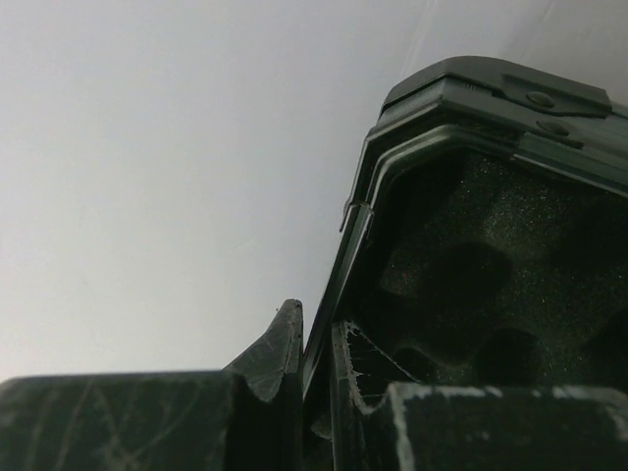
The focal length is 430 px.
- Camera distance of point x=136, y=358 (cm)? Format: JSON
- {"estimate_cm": 23.5}
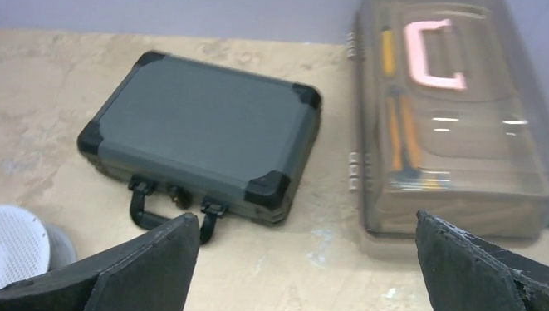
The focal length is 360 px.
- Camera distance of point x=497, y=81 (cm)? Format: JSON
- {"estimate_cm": 38.8}
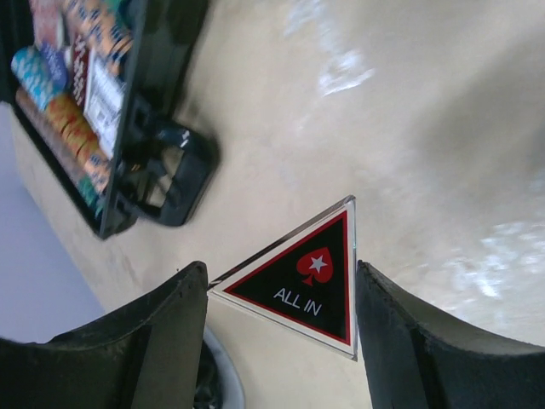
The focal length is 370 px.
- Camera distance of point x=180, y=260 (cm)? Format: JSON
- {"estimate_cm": 42.0}
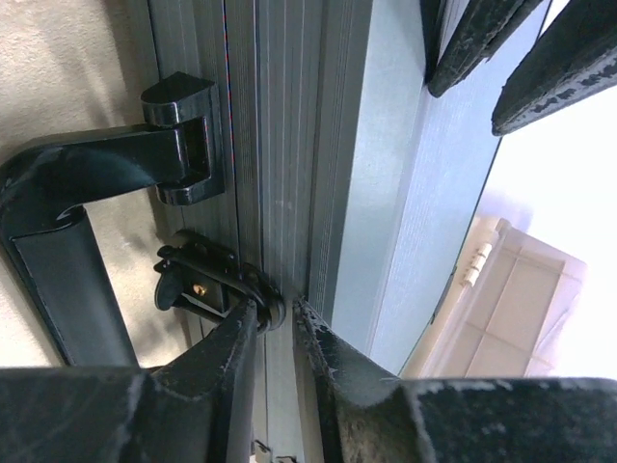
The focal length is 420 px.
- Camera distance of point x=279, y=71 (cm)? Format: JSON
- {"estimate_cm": 11.0}
